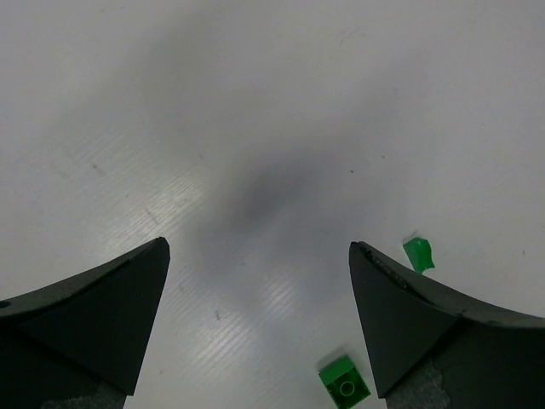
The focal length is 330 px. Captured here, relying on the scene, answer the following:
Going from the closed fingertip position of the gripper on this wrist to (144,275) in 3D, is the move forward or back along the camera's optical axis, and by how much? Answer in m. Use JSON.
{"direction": "back", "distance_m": 0.027}

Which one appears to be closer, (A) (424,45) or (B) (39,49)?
(B) (39,49)

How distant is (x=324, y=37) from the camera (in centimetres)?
29.5

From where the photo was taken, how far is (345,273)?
0.30 m

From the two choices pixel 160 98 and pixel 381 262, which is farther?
pixel 160 98

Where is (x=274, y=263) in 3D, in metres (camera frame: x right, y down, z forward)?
(0.003, 0.050, 0.294)

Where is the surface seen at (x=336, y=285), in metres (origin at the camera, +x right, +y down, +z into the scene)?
(0.060, 0.071, 0.303)

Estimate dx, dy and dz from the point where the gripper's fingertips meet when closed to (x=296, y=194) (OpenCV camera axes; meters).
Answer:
(0.028, -0.028, 0.146)

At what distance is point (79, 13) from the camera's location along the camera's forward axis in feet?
0.87

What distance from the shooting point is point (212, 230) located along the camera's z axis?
0.935ft

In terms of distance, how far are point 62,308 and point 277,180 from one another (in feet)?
0.75

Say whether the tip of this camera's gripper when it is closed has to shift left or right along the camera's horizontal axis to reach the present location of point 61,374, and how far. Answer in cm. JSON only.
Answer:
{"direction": "left", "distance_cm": 4.2}

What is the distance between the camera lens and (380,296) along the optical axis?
0.358ft

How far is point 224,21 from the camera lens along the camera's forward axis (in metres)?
0.28

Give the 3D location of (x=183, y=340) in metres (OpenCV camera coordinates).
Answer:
(-0.075, 0.114, 0.284)

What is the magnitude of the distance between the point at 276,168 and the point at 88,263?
17.5 cm

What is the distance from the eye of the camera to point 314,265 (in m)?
0.30

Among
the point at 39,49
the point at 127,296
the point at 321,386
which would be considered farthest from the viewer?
the point at 321,386

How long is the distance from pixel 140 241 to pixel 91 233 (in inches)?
1.53

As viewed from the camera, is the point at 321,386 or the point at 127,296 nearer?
the point at 127,296

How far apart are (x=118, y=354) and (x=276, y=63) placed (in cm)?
25.8

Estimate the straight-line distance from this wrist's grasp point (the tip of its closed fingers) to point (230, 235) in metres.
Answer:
0.14

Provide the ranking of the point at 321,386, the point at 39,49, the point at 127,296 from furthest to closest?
the point at 321,386, the point at 39,49, the point at 127,296

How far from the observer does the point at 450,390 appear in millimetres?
70

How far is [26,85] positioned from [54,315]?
0.870 feet

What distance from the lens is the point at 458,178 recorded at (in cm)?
31.8

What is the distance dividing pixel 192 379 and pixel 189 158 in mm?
190
